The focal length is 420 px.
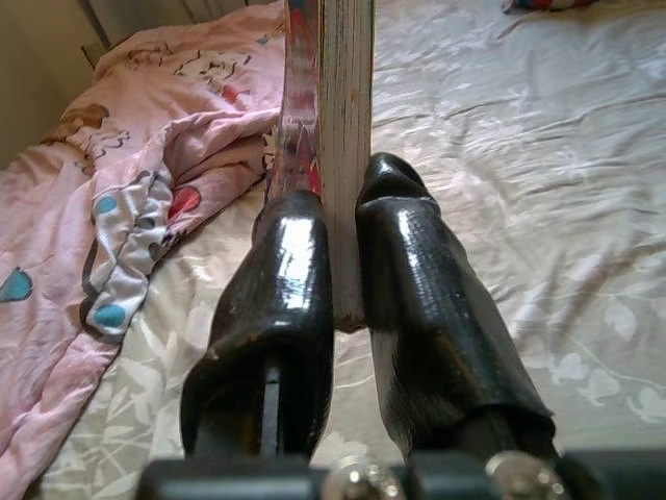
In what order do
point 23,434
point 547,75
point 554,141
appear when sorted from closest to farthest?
point 23,434
point 554,141
point 547,75

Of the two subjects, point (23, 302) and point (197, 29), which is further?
point (197, 29)

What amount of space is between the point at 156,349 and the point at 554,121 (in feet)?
1.787

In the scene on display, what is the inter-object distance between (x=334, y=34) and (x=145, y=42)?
1.216 meters

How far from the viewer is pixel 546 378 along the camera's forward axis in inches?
11.72

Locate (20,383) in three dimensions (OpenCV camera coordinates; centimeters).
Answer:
(-26.6, 11.8, 35.6)

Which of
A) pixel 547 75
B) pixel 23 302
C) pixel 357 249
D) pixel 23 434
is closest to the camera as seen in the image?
pixel 357 249

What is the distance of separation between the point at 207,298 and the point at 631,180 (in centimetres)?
45.6

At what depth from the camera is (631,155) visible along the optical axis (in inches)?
17.82

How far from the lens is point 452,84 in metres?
0.666

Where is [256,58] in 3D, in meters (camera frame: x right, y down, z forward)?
(-0.156, -0.405, 0.888)

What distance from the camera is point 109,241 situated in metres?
0.436

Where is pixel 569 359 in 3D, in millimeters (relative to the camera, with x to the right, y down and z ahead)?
(180, 84, 304)

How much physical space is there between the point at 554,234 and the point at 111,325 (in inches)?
17.15

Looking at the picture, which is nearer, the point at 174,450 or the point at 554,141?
the point at 174,450

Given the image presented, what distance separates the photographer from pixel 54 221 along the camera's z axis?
1.565 ft

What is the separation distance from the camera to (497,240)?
406 mm

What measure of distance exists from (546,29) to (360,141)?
0.847m

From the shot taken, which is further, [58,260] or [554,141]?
[554,141]

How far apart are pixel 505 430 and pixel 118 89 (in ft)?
3.456

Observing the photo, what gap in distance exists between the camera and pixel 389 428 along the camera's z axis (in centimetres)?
8.3

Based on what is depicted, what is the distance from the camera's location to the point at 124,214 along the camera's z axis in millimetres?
453

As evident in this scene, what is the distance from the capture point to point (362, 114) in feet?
0.275
